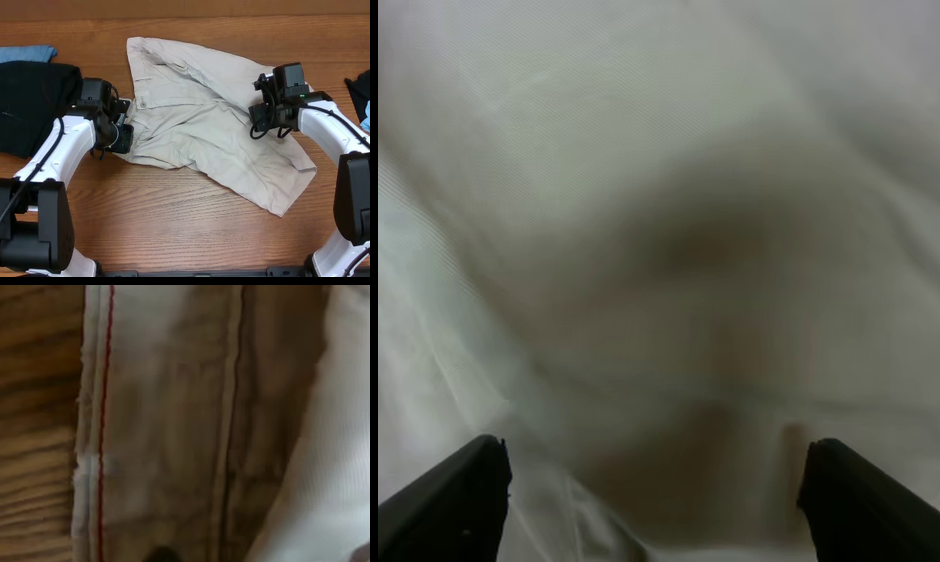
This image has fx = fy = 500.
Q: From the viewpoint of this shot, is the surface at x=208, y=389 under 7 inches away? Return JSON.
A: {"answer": true}
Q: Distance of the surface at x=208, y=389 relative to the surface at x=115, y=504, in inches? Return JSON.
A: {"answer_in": 1.6}
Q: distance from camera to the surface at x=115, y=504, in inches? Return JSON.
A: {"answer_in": 5.4}
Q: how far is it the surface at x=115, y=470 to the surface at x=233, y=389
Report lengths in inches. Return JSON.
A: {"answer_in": 1.5}
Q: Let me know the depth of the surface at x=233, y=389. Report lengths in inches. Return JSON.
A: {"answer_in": 5.0}
